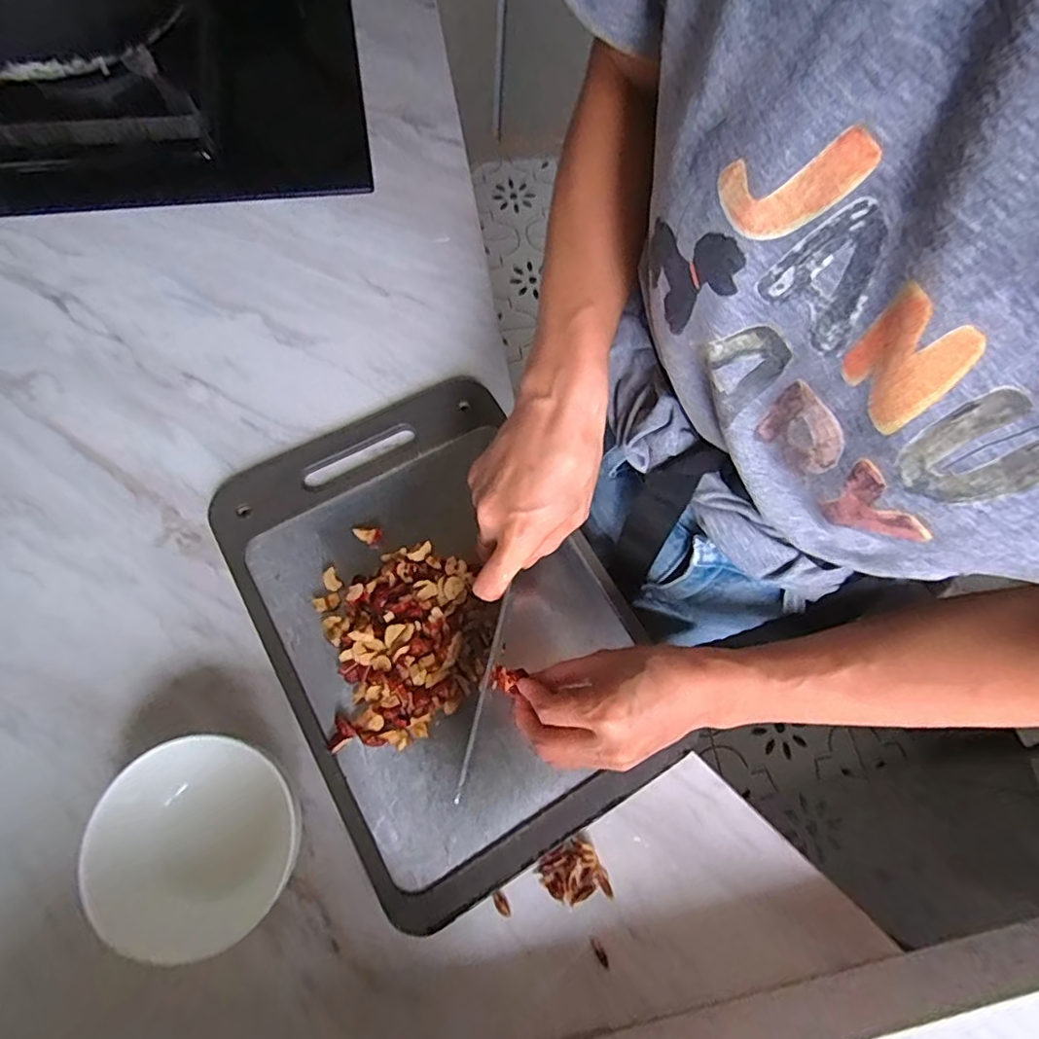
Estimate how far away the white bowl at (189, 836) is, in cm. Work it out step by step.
Endpoints: (189, 735), (189, 963)
Real span ≈ 13.8 cm
Span in pixels = 963 − 735 = 228 px
Focal length ≈ 580 px
Depth = focal length × real span ÷ span in pixels = 580 × 13.8 ÷ 228 = 35.1 cm
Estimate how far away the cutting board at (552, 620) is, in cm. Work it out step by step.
Endpoints: (343, 424), (542, 858)
Real span ≈ 35.5 cm
Span in pixels = √((542 − 343)² + (858 − 424)²) = 477 px
Depth = focal length × real span ÷ span in pixels = 580 × 35.5 ÷ 477 = 43.2 cm
